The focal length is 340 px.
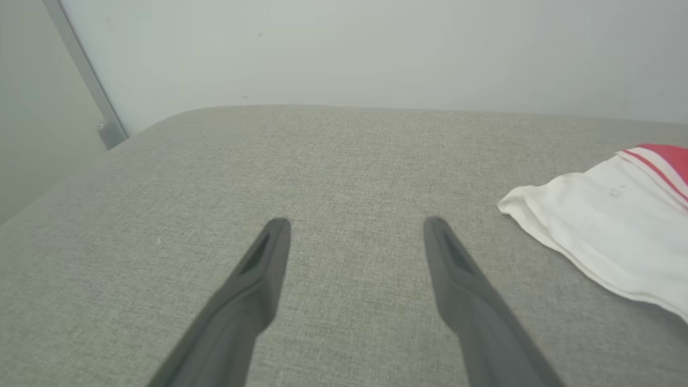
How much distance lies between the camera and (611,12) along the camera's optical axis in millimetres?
417

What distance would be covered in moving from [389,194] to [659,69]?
1.617 feet

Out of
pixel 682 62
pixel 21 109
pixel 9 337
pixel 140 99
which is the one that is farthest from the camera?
pixel 140 99

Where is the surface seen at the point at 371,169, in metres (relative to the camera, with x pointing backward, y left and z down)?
(-0.269, -0.022, -0.019)

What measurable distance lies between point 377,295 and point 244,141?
231 mm

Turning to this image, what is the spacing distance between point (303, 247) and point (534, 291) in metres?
0.13

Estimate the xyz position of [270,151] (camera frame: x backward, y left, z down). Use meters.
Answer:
(-0.316, 0.068, -0.039)

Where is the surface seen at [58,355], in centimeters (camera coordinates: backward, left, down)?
(-17.4, 14.8, 8.4)

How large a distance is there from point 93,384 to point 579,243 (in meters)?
0.26

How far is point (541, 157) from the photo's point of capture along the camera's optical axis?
26.2cm

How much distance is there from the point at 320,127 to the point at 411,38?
0.865 feet

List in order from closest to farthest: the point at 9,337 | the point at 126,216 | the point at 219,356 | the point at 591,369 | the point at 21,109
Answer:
the point at 219,356 → the point at 591,369 → the point at 9,337 → the point at 126,216 → the point at 21,109

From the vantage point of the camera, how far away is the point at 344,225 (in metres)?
0.22

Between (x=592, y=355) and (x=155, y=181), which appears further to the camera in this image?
(x=155, y=181)

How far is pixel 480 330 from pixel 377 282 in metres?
0.12

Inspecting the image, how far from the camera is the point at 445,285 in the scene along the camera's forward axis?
78 mm

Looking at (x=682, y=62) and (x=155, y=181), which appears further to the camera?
(x=682, y=62)

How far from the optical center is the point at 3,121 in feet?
1.90

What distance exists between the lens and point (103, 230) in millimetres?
252

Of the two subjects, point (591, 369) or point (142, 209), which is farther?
point (142, 209)

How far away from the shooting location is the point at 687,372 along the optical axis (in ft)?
0.40

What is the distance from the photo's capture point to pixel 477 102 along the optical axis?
0.54 metres

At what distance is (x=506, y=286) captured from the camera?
167mm
